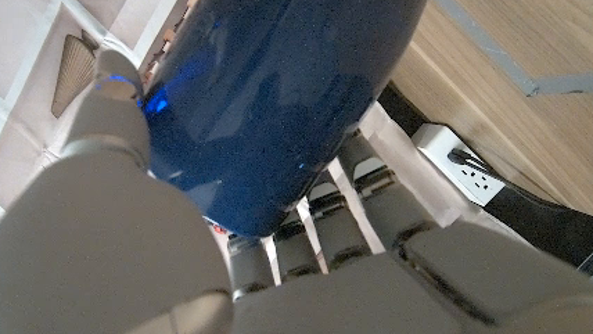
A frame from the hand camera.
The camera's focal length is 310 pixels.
Prompt: How much distance separates the camera from the surface at (491, 45)?
Response: Around 30.6 centimeters.

Prompt: What depth would a depth sensor at the camera report for the surface at (590, 33)?
Response: The depth is 23.3 centimeters.

Prompt: How far into the scene is the surface at (15, 128), counting from the camera?
Response: Its depth is about 46.1 centimeters.

Prompt: How much distance separates the camera from the surface at (15, 54)?
Response: It's about 45.1 centimeters away.

Prompt: Which would the camera see as farther away: the surface at (432, 11) or the surface at (28, 111)?
Response: The surface at (28, 111).

